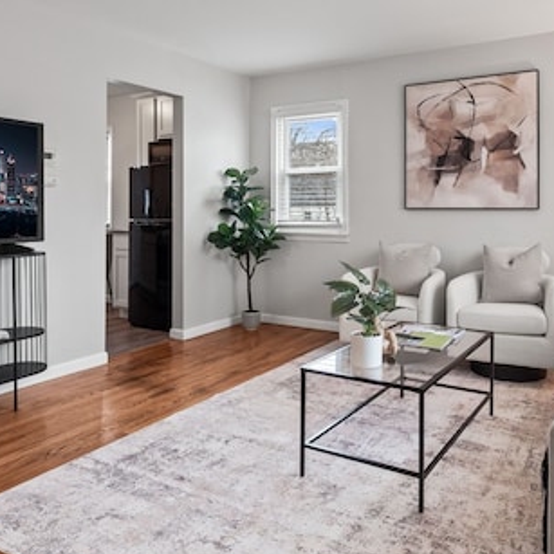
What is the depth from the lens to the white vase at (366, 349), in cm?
251.2
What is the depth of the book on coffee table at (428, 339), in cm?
291.6
